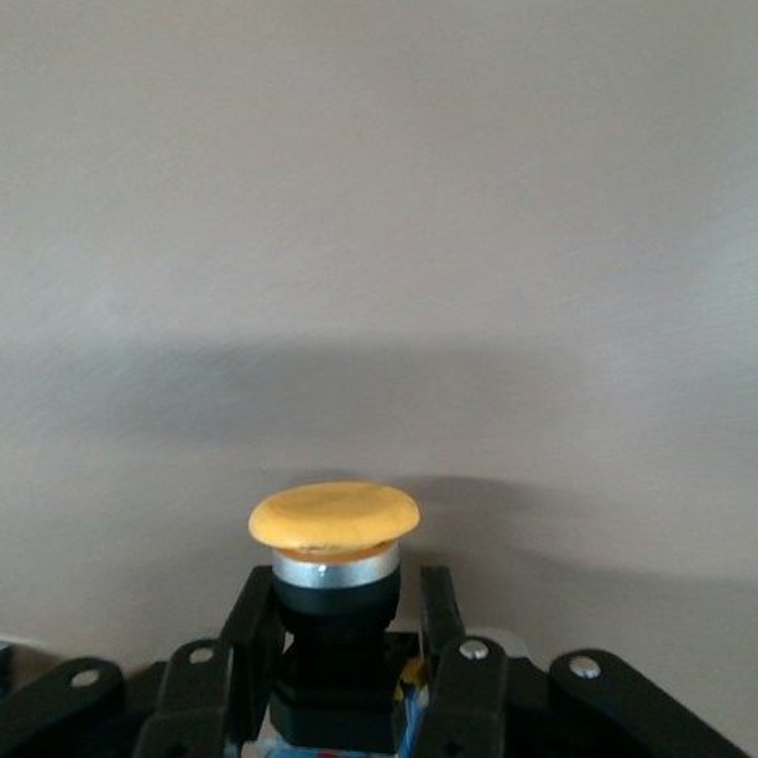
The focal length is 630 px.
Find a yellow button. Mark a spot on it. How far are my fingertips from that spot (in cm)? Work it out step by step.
Where the fingertips would meet: pixel (351, 600), depth ≈ 16.4 cm
Yellow button: pixel (336, 519), depth ≈ 13.6 cm
Forward = object depth - fingertip depth = 13.6 - 16.4 = -2.8 cm
Right of the fingertips ≈ -0.1 cm
Down from the fingertips ≈ -2.8 cm
Distance = √(forward² + right² + down²) = √((-2.8)² + (-0.1)² + (-2.8)²) = 4.0 cm
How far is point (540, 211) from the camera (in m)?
0.177
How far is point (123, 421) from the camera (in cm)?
20.4
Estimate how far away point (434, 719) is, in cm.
9.0
